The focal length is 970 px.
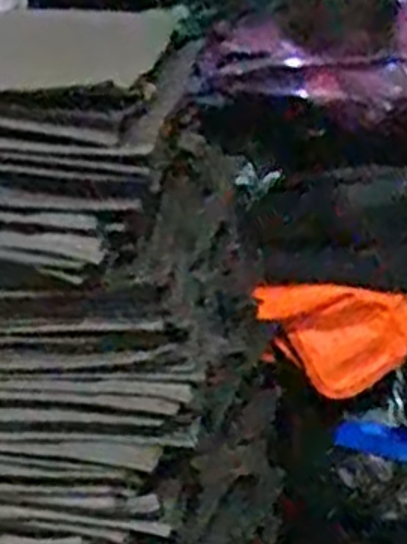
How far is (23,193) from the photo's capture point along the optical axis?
53.7 centimetres

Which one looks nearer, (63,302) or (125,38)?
(63,302)

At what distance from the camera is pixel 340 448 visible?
36.97 inches

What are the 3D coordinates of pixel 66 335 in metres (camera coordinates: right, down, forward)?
(-0.078, 0.037, 0.558)

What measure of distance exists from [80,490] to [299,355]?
1.124ft

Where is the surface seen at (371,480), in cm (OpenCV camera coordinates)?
(16.6, 20.5, 94.4)

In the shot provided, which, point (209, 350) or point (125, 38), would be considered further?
point (125, 38)

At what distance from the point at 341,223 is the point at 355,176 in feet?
0.144

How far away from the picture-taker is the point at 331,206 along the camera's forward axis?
84.5 centimetres

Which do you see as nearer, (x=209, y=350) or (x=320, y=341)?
(x=209, y=350)

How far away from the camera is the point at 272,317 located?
830mm

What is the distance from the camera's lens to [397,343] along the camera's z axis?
85.1cm

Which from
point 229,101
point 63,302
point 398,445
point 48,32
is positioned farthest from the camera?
point 398,445

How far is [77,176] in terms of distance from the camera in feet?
1.756

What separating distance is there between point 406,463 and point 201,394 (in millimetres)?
449

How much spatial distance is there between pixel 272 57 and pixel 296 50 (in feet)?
0.067

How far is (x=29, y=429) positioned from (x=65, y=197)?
136mm

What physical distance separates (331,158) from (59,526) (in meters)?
0.400

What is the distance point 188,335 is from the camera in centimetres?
55.8

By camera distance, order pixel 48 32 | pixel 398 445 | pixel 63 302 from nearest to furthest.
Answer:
pixel 63 302, pixel 48 32, pixel 398 445

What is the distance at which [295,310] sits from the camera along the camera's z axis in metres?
0.835

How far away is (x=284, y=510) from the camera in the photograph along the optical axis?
0.940m

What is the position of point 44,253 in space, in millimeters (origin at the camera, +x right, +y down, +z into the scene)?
(-87, -10, 540)
